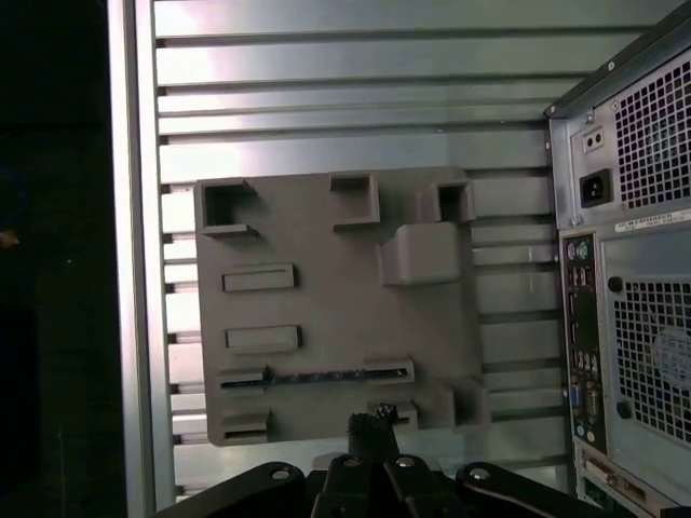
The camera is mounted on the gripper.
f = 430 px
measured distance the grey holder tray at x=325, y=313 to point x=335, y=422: 0.085m
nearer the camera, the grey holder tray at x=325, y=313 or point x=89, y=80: The grey holder tray at x=325, y=313
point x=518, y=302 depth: 0.349m
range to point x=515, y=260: 0.350m
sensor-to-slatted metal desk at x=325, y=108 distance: 0.347m
